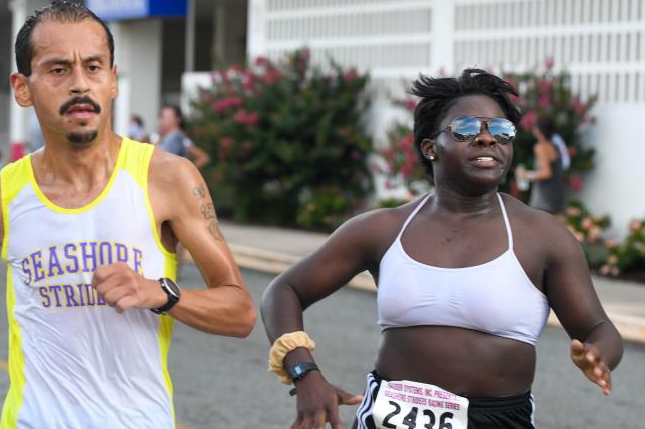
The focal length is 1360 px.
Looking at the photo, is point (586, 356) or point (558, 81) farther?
point (558, 81)

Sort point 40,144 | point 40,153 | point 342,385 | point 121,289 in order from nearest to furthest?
point 121,289 < point 40,153 < point 342,385 < point 40,144

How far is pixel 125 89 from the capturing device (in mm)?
27754

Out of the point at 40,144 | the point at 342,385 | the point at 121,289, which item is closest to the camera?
the point at 121,289

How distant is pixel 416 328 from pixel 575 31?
14.1 metres

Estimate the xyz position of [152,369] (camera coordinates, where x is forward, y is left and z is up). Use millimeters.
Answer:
(3755, 470, -429)

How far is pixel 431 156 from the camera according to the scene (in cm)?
438

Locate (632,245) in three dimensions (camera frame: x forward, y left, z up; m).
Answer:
(15.38, -3.51, -0.35)

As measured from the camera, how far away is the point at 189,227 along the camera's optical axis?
3.76 m

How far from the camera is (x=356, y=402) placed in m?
3.95

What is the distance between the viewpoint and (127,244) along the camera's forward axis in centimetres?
369

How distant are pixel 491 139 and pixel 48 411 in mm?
1543

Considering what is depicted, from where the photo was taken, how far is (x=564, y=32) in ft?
58.4

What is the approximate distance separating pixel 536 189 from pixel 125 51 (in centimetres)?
1440

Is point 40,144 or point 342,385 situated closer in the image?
point 342,385

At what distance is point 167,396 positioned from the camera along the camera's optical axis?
380 centimetres

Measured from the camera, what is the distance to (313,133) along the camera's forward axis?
2045 cm

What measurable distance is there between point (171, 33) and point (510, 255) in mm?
34542

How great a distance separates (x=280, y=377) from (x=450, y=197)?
0.77m

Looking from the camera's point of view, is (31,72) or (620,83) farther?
(620,83)

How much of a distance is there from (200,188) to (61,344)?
580 millimetres

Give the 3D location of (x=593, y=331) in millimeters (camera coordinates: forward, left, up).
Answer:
(4113, -821, -355)

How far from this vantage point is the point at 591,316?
4.12 m
